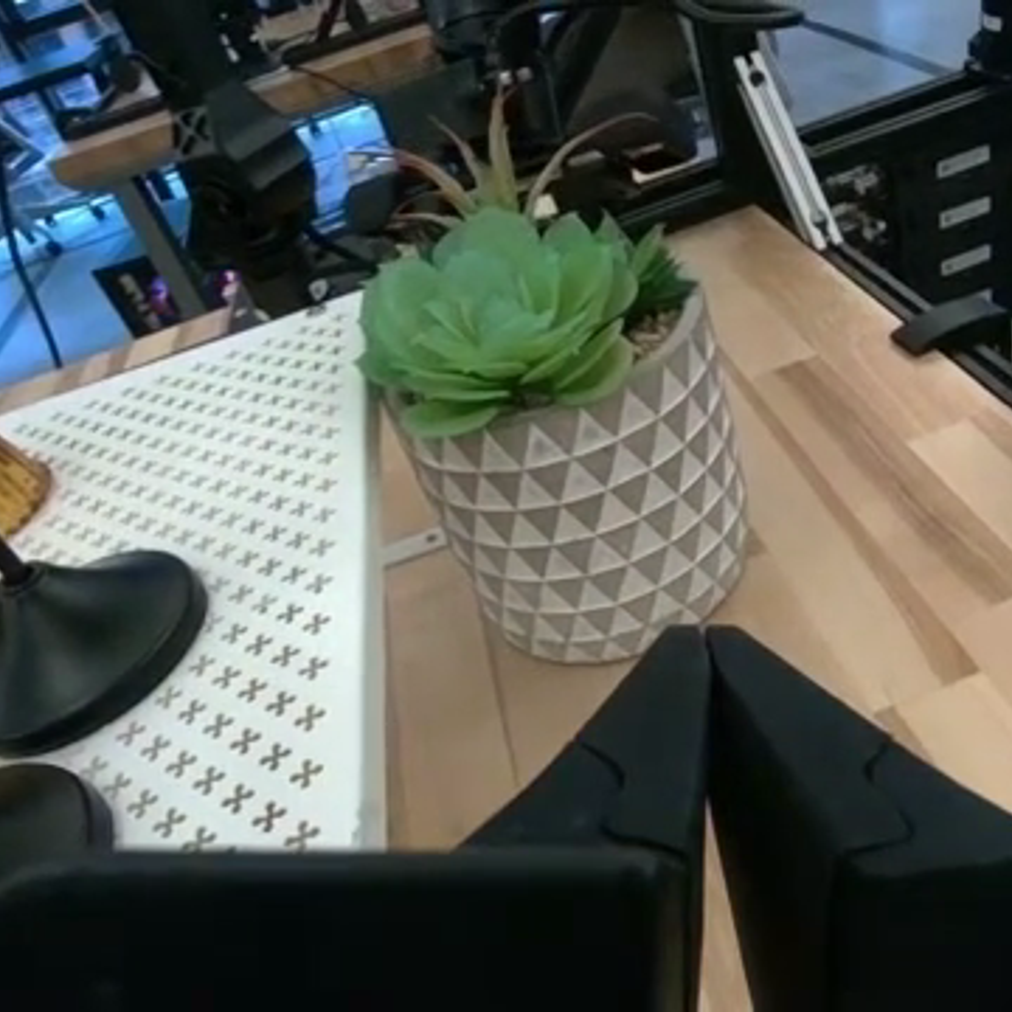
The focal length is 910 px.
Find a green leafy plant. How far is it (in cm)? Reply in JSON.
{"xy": [496, 310], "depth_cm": 32.2}
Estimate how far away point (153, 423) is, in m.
0.374
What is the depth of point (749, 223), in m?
0.733
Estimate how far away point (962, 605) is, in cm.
37.9
